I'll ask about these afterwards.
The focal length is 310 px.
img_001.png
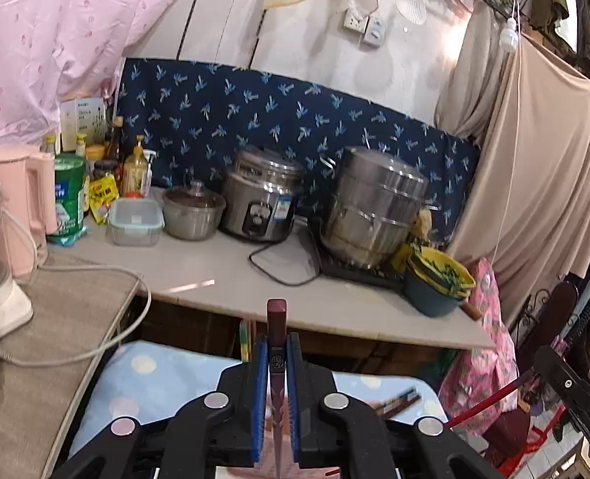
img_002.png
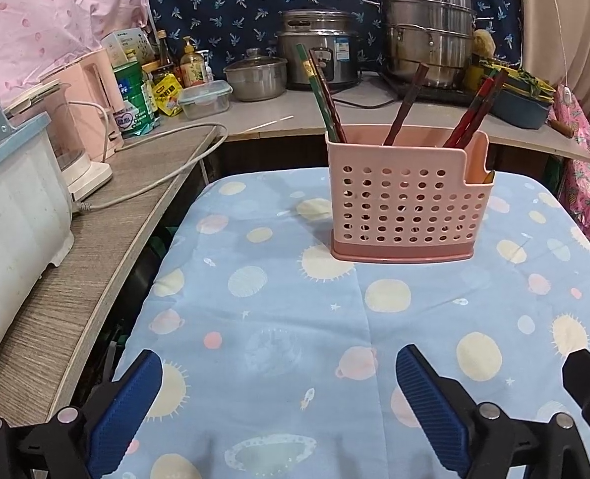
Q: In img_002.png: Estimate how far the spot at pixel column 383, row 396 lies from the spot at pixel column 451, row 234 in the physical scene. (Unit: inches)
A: 7.8
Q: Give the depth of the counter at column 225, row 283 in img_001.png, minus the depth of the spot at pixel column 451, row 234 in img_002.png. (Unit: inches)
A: 15.1
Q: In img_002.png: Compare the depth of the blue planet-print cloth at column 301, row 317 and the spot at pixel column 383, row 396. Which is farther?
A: blue planet-print cloth at column 301, row 317
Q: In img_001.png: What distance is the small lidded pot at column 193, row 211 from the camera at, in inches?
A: 31.0
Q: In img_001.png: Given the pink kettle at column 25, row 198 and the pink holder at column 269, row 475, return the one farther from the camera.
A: pink kettle
